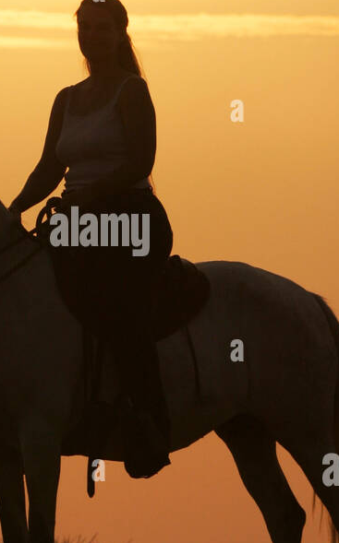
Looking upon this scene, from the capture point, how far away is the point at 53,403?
996 cm

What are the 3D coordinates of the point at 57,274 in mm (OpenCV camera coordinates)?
(-785, 19, 10287)

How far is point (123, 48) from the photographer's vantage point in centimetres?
1064

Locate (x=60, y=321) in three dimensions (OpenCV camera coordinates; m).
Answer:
(-0.76, 0.35, 10.21)

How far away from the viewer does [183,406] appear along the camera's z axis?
36.5ft

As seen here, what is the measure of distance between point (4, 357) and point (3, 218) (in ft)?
3.23

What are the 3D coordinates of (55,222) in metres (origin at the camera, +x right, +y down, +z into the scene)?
(-0.81, -0.35, 10.39)

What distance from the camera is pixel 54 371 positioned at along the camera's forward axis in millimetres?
10043

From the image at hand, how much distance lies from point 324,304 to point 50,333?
322 cm

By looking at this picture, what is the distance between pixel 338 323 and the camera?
41.2 feet

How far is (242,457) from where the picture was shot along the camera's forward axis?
12454mm

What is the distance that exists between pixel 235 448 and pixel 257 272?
5.17 ft

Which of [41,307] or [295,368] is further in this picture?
[295,368]

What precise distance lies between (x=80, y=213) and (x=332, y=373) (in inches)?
121

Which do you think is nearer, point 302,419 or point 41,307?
point 41,307

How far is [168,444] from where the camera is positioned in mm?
10931

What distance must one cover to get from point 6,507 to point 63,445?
64 cm

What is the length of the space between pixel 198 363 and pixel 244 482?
1698 mm

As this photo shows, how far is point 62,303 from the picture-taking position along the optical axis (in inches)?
404

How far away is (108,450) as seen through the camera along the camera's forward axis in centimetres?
1081
